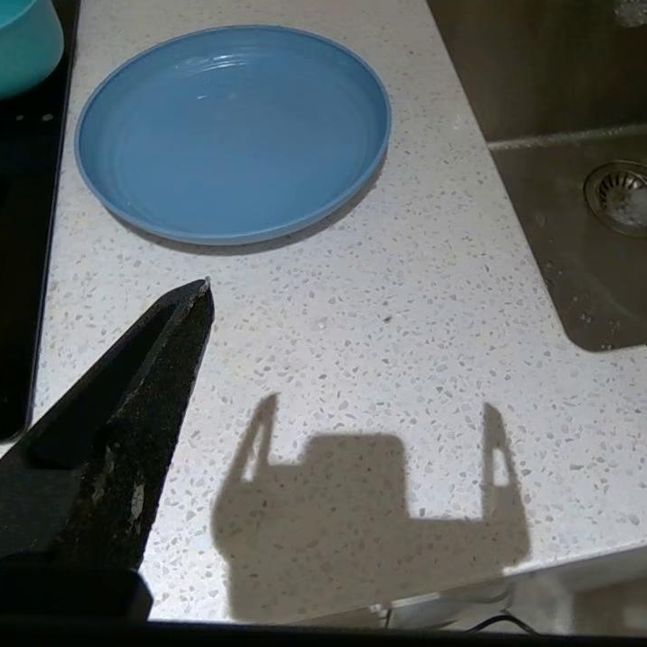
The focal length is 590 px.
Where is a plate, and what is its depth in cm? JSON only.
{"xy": [234, 133], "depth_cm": 40.2}
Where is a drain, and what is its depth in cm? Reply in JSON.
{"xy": [629, 190], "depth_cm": 71.0}
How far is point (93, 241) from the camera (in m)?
0.35
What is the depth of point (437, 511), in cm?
27.7
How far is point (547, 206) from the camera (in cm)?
69.5
